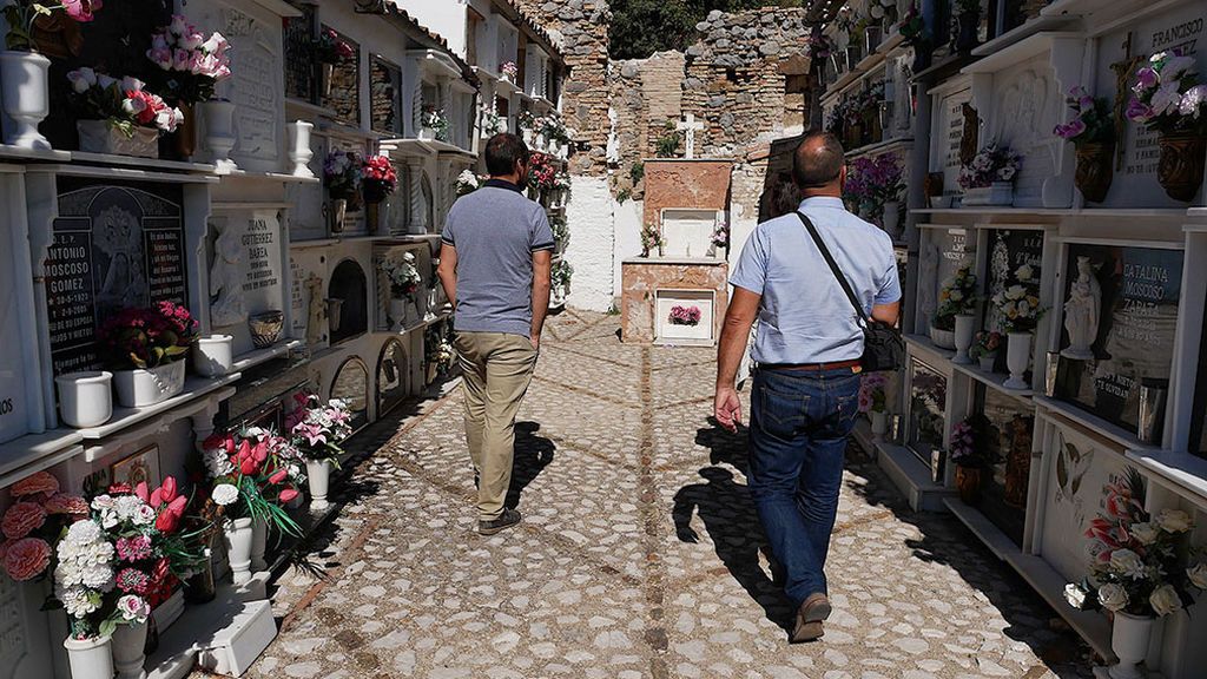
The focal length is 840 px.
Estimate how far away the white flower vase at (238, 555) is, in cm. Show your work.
Edges: (238, 518), (238, 585)
True size ≈ 33.4 cm
Apparent size = 585 - 518 = 67 px
Distance from the camera = focal length × true size / apparent size = 840 × 33.4 / 67 = 418.7 cm
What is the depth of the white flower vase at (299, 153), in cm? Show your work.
Edges: (300, 120), (301, 178)
True size ≈ 37.1 cm
Apparent size = √((301 - 300)² + (178 - 120)²) = 58 px
Distance from the camera = focal length × true size / apparent size = 840 × 37.1 / 58 = 537.3 cm
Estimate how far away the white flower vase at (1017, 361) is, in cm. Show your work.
Edges: (1020, 332), (1015, 389)
True size ≈ 33.0 cm
Apparent size = √((1020 - 1015)² + (389 - 332)²) = 57 px
Distance from the camera = focal length × true size / apparent size = 840 × 33.0 / 57 = 486.3 cm
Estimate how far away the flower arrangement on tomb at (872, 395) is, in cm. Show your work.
Edges: (874, 372), (871, 412)
True size ≈ 36.3 cm
Apparent size = √((874 - 871)² + (412 - 372)²) = 40 px
Distance from the camera = focal length × true size / apparent size = 840 × 36.3 / 40 = 762.3 cm
